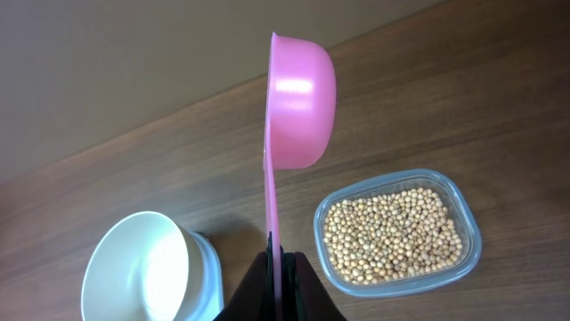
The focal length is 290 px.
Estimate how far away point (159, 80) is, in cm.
52.9
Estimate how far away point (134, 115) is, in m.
0.60
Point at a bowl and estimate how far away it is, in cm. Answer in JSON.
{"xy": [390, 183], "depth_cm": 32.8}
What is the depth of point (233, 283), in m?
0.42
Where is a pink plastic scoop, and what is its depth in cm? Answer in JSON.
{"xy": [301, 86], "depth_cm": 10.6}
